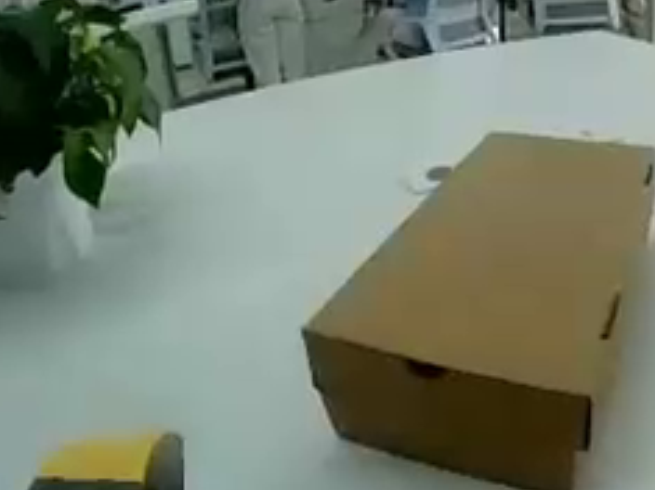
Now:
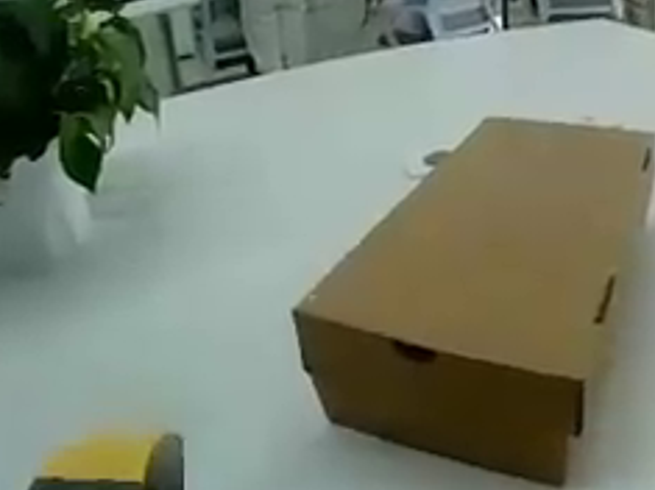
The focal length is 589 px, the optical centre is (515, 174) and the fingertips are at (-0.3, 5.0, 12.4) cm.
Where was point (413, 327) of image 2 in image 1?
[423, 345]
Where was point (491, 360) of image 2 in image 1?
[500, 377]
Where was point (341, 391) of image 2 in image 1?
[350, 407]
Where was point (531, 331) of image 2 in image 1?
[538, 349]
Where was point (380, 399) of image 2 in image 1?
[389, 415]
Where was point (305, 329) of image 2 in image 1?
[314, 348]
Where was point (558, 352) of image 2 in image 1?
[565, 368]
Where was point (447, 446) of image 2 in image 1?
[456, 461]
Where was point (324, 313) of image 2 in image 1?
[334, 331]
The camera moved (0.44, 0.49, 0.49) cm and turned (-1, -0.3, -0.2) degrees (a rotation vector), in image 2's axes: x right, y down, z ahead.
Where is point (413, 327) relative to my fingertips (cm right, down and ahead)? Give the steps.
Match in image 1: (423, 345)
Lens distortion: too large to triangulate
Estimated depth ≈ 28.0 cm
Right of the camera ≈ -5.0 cm
Down from the camera ≈ 7.5 cm
From the fingertips = (right, down, depth) - fingertips = (-5.0, 7.5, 28.0) - (-0.3, 5.0, 12.4) = (-4.7, 2.5, 15.6) cm
Between the fingers? no
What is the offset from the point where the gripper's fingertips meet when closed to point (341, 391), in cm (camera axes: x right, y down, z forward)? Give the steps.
Match in image 1: (350, 407)
Lens distortion: too large to triangulate
Estimated depth ≈ 30.7 cm
Right of the camera ≈ -9.9 cm
Down from the camera ≈ 12.2 cm
From the fingertips = (right, down, depth) - fingertips = (-9.9, 12.2, 30.7) - (-0.3, 5.0, 12.4) = (-9.6, 7.2, 18.3) cm
Between the fingers? no
